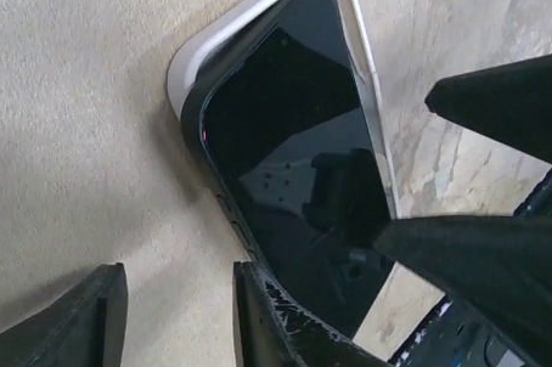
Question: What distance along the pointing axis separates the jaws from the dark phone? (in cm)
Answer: About 4.2 centimetres, forward only.

